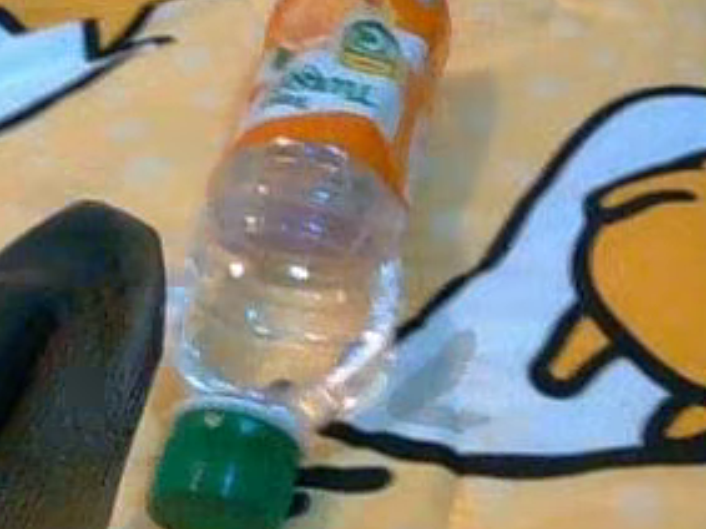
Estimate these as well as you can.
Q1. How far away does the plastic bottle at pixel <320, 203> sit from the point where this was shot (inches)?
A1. 9.8in.

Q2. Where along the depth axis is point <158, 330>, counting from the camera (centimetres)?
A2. 10.8cm.

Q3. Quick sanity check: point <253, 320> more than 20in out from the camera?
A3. No.

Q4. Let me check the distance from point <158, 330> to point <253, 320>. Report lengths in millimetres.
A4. 140mm.

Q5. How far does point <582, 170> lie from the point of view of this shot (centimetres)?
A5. 29.7cm.

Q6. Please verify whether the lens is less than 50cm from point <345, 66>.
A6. Yes.

